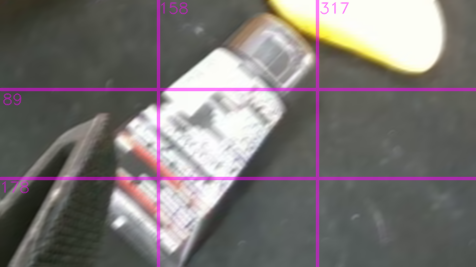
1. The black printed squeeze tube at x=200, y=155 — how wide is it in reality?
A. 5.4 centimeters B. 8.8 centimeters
A.
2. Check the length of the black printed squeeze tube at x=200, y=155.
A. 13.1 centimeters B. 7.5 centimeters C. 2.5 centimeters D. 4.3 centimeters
A.
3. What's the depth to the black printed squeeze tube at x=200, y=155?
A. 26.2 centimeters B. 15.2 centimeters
A.
